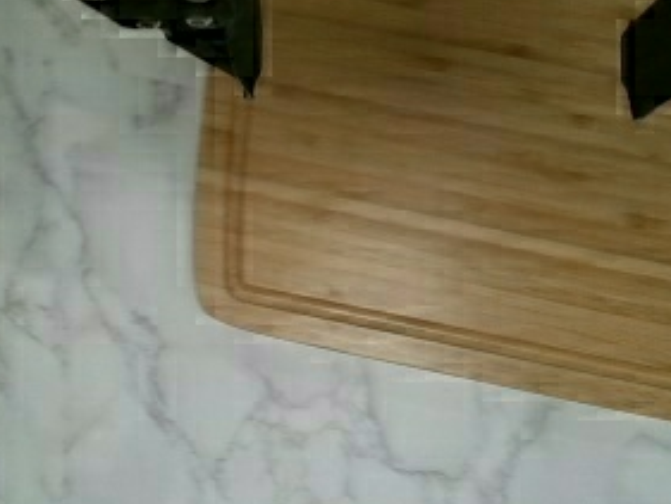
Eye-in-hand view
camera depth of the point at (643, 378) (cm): 38
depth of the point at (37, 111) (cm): 39
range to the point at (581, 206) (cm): 38
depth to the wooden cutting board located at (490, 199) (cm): 38
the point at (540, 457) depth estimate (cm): 40
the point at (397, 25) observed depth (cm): 38
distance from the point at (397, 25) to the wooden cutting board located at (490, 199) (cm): 10
